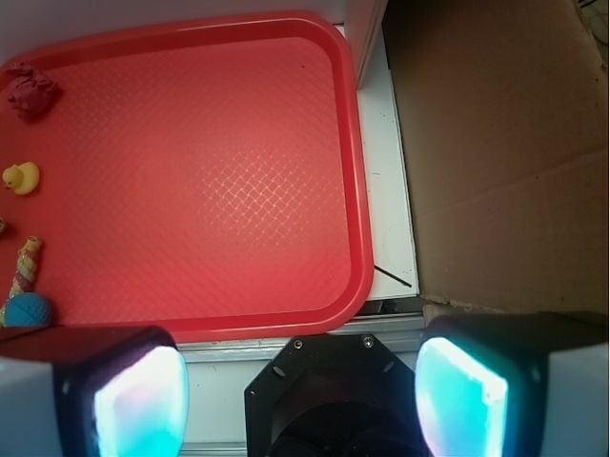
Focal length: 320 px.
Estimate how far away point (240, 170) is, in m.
0.301
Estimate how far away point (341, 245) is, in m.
0.293
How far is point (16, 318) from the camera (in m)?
0.261
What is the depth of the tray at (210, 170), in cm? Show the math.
Actual span ~ 31.3 cm
Opposite edges: (170, 24), (190, 342)
Apparent span = sqrt((190 - 170)**2 + (342 - 24)**2) = 319 px
Distance from the camera = focal length * actual span / apparent span = 320 * 31.3 / 319 = 31.4 cm
